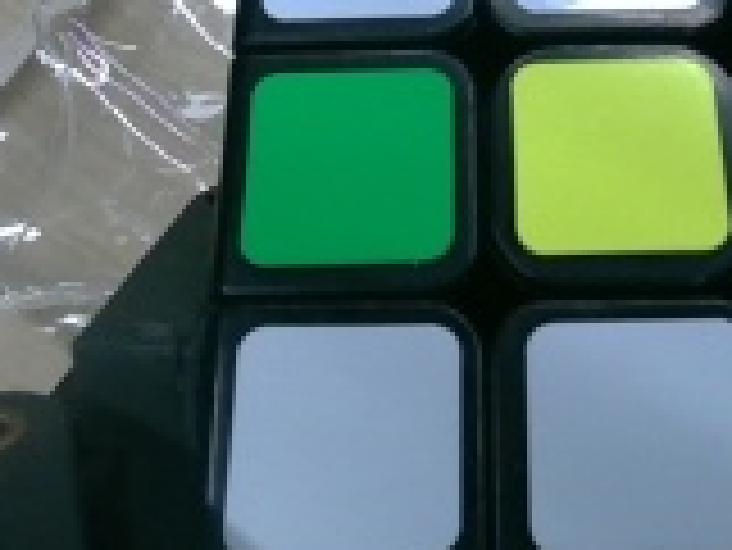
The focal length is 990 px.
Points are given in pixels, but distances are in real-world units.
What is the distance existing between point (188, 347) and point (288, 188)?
0.014 meters

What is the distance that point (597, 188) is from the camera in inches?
2.89

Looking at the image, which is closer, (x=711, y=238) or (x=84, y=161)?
(x=711, y=238)

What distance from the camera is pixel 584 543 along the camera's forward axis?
0.066 metres

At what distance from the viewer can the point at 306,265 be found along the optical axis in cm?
7.6

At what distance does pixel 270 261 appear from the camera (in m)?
0.076

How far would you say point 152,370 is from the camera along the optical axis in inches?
2.87

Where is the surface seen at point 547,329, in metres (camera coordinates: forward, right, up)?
(0.071, 0.013, -0.004)

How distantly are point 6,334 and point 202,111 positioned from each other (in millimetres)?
82

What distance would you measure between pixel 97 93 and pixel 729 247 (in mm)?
263

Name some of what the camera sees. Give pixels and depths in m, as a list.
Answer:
- puzzle cube [625,211]: 0.072 m

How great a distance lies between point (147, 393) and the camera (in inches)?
2.88

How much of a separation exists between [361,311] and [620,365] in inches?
0.76

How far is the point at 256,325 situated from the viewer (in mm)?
75

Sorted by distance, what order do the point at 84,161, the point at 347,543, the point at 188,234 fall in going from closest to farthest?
the point at 347,543 → the point at 188,234 → the point at 84,161

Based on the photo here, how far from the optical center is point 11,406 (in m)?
0.074

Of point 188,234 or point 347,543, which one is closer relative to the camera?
point 347,543

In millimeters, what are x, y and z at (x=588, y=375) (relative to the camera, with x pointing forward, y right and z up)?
(69, 16, -7)
